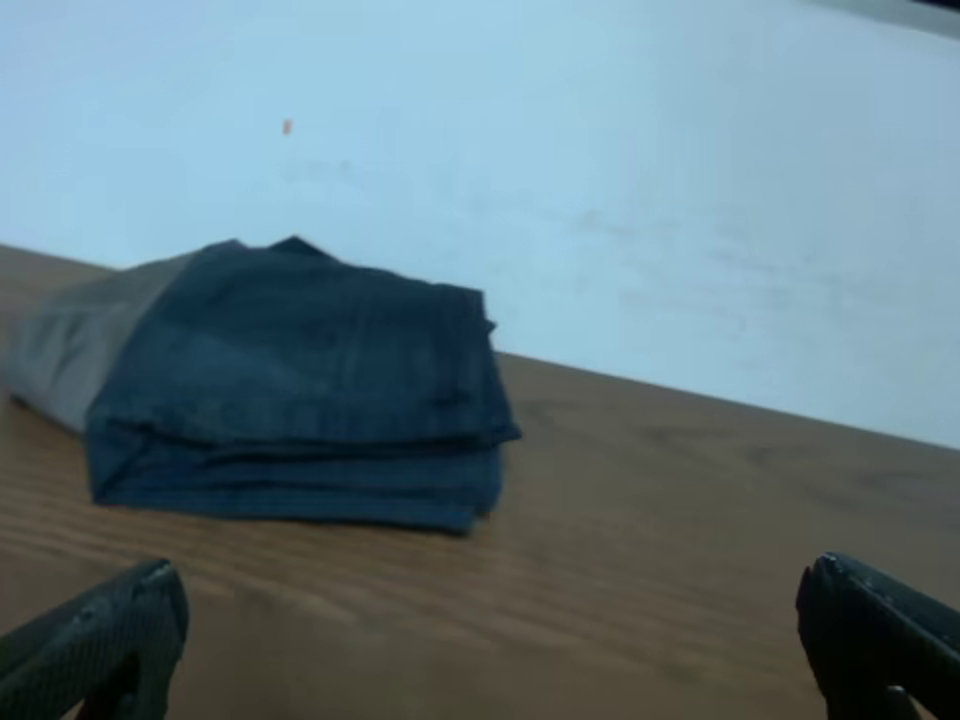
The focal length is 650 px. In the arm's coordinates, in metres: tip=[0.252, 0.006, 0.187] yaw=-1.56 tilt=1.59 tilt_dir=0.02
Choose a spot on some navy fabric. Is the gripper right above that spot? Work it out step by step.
Navy fabric: at (301, 403)
Going straight down, the gripper lands: below the picture
Offset right in the picture ≈ -0.084 m
Offset up in the picture ≈ 0.266 m
Picture right, in the arm's axes = (cos(yaw), sin(yaw)) = (cos(-1.56), sin(-1.56)) = (0.011, -1.000)
Picture up, in the arm's axes = (-sin(yaw), cos(yaw)) = (1.000, 0.011)
Move = offset right × picture right + offset up × picture up = -0.084 × (0.011, -1.000) + 0.266 × (1.000, 0.011) = (0.265, 0.087) m
Target = tip + move = (0.252, 0.006) + (0.265, 0.087) = (0.517, 0.093) m
Distance to move = √(0.265² + 0.087²) = 0.279 m
Lined up (within 0.02 m)? 0.279 ≥ 0.02, so no
